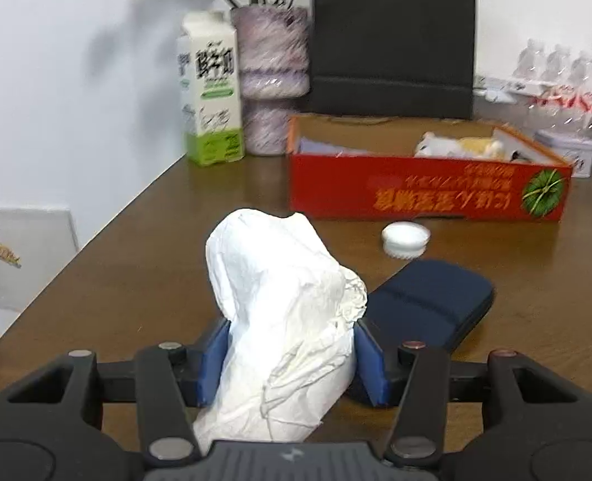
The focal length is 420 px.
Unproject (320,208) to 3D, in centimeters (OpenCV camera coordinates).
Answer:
(2.5, -3.3, 42.0)

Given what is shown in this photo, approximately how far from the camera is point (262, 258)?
0.156 meters

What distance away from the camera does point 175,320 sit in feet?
0.919

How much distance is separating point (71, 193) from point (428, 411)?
37.48 inches

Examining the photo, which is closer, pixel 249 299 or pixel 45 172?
pixel 249 299

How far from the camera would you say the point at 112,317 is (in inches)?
11.05

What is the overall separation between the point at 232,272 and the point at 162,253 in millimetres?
227

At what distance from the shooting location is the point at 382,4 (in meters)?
0.536

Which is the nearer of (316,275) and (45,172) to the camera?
(316,275)

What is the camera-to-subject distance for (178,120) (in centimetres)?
75.3

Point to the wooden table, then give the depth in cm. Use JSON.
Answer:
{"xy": [545, 300], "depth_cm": 28.9}

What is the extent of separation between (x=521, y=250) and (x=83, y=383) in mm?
392

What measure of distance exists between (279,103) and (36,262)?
77.6 cm

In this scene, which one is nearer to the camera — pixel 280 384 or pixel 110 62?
pixel 280 384

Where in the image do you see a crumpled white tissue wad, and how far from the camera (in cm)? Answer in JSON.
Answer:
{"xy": [285, 310], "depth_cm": 13.7}

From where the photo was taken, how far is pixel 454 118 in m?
0.594

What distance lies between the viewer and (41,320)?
0.886 feet

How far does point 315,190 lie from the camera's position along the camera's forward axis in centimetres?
41.0

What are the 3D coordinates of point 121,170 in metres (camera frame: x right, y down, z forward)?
(-0.367, -0.146, 0.810)
